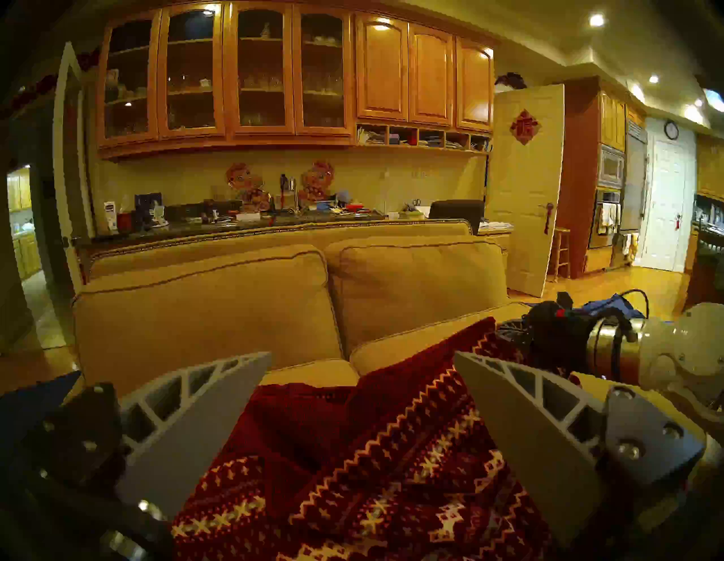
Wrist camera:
In this image, the depth of the blanket at (372,450) is roughly 29 centimeters.
The vector from the spot at pixel (273,398) to the blanket at (372,450) has a length of 18 centimeters.
In this photo, of the spot at pixel (593,264) and the spot at pixel (273,398), the more distant one is the spot at pixel (593,264).
